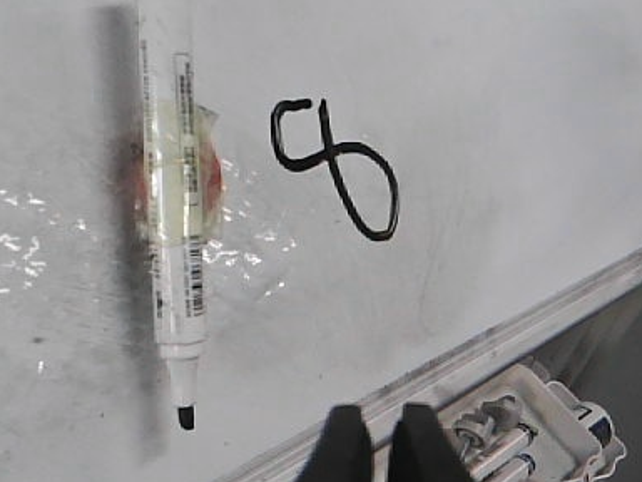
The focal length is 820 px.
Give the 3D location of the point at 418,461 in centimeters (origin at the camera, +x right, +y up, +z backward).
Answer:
(1.1, -2.5, -9.4)

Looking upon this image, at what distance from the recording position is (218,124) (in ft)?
0.925

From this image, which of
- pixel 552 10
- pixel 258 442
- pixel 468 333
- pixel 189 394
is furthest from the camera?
pixel 552 10

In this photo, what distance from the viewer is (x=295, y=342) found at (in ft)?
0.985

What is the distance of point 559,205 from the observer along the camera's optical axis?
420mm

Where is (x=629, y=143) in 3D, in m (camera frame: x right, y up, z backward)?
(0.181, 0.057, -0.471)

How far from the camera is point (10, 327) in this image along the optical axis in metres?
0.235

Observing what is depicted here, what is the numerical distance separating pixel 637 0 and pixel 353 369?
30.8 centimetres

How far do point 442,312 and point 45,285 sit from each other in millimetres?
173

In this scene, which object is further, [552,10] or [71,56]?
[552,10]

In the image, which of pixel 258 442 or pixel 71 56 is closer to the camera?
pixel 71 56

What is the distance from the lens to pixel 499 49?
1.274 ft

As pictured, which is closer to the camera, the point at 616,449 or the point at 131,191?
the point at 131,191

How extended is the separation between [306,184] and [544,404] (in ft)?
1.155

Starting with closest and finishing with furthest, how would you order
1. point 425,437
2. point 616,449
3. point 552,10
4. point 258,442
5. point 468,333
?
point 425,437, point 258,442, point 468,333, point 552,10, point 616,449

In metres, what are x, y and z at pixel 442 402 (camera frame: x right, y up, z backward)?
(0.051, -0.068, -0.345)

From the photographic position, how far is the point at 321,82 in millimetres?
314

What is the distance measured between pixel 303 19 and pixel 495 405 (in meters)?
0.339

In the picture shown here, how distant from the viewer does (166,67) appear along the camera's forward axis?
242 mm

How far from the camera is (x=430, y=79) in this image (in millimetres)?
355

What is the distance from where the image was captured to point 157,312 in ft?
0.821

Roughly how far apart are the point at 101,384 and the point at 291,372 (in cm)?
7.2

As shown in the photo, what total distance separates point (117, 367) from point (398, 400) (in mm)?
123
